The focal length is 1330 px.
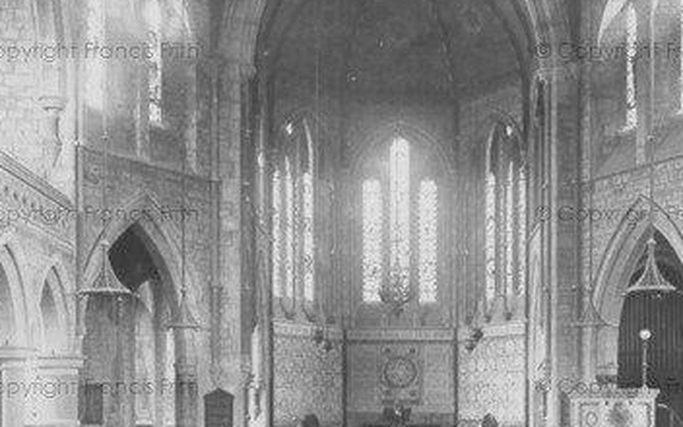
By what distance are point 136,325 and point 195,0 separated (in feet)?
27.9

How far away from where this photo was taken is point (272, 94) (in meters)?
38.2

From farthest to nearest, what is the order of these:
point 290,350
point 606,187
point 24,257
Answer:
1. point 290,350
2. point 606,187
3. point 24,257

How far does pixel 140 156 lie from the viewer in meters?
28.8

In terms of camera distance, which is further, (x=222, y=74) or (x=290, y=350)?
(x=290, y=350)

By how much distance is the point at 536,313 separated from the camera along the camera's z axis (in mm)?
35029

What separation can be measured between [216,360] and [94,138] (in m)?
6.64

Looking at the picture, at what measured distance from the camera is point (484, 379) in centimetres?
4007

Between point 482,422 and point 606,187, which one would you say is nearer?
point 606,187

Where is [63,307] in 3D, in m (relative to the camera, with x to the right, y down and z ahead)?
(-5.15, 1.74, 24.94)

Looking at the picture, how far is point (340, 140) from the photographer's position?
42.1 meters

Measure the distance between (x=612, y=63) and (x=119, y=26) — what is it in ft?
37.0

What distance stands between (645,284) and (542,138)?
14.8 m

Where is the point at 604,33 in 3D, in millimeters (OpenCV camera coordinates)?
(6168, -4214, 31054)

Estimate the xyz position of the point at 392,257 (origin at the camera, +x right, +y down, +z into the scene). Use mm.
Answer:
(1643, 1394, 42532)

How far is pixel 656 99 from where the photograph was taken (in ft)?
93.9

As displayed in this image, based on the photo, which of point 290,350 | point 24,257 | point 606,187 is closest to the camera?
point 24,257

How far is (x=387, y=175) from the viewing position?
42.7 metres

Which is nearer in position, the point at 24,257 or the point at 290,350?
the point at 24,257

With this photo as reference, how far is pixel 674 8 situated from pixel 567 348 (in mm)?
8218

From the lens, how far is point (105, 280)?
2058 cm

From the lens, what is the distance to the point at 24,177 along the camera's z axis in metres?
21.8

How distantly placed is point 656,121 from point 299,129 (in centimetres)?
1452
